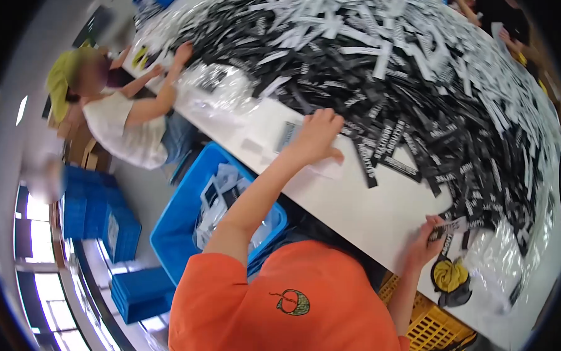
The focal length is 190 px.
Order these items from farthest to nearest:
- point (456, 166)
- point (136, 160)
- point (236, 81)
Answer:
point (136, 160) > point (236, 81) > point (456, 166)

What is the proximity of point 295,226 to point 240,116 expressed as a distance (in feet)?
1.220

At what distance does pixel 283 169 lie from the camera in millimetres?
357

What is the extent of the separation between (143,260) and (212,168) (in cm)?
180.6

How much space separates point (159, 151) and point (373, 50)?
0.880 meters

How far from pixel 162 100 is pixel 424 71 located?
85.3 cm

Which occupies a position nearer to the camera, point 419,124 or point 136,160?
point 419,124

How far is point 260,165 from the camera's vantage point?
518 millimetres

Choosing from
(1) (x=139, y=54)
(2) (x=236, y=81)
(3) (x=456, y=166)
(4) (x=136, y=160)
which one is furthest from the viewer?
(1) (x=139, y=54)

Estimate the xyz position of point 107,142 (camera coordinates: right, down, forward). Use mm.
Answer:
(-718, -142, 545)

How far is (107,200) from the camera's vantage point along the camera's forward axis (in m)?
1.626

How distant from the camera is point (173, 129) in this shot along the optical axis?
79.2cm

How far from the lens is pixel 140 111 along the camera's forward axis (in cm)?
56.4

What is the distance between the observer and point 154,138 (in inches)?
28.44

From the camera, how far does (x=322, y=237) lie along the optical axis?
52.4 centimetres

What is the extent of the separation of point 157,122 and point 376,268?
1064 millimetres

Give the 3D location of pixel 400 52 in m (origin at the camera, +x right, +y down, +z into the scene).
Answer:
(0.302, -0.313, 0.342)

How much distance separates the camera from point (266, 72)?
47.0cm

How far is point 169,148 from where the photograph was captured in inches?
31.51

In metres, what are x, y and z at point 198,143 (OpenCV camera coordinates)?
(-0.433, -0.167, 0.939)

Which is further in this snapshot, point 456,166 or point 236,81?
point 236,81

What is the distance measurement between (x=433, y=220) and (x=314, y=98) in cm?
40.4
